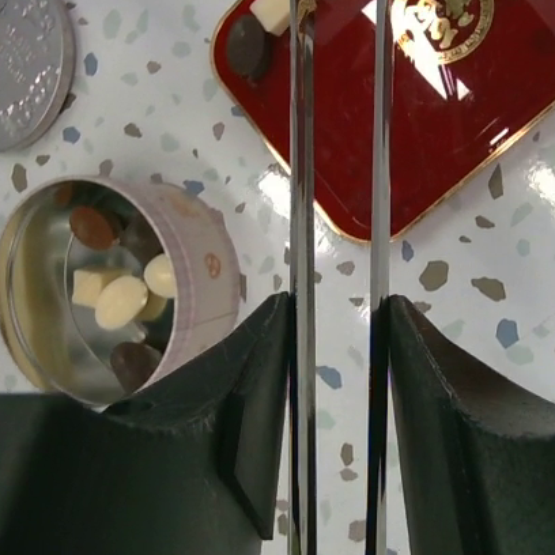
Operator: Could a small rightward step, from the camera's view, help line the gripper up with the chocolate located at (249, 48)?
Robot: no
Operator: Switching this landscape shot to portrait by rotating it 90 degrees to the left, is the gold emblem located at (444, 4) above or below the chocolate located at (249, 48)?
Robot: above
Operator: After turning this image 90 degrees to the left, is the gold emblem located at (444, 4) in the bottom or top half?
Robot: top
